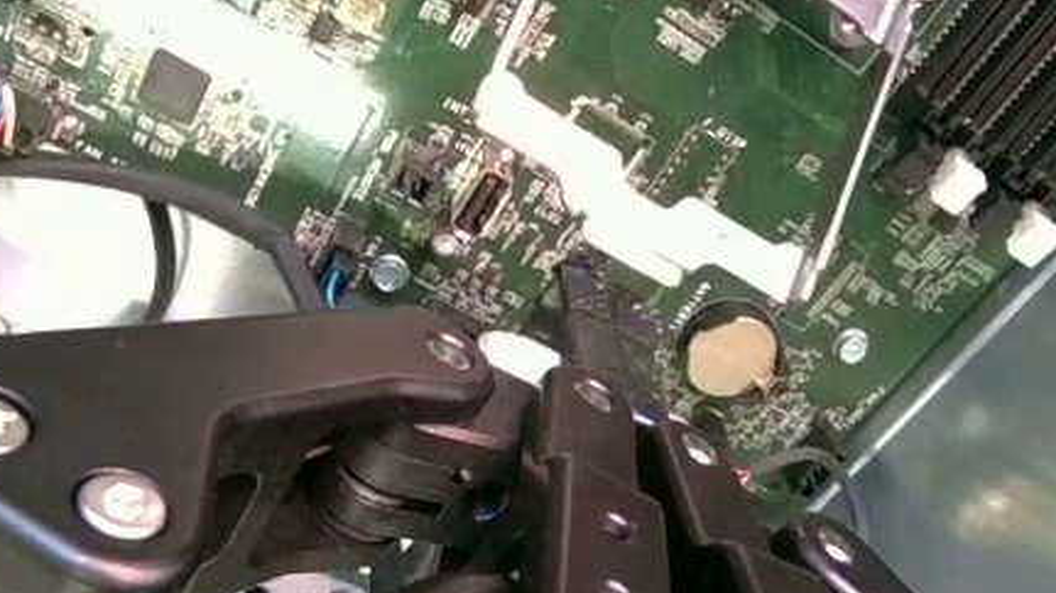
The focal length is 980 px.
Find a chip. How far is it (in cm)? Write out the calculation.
Position in the image: (172, 89)
Endpoints: (146, 73), (201, 101)
Apparent size = √((201 − 146)² + (101 − 73)²) = 62 px
True size ≈ 1.1 cm
Distance = focal length × true size ÷ apparent size = 980 × 1.1 ÷ 62 = 17.4 cm
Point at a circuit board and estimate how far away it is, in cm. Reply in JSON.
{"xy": [280, 8], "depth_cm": 17.1}
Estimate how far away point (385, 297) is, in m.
0.204
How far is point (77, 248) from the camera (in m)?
0.210
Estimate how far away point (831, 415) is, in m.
0.223
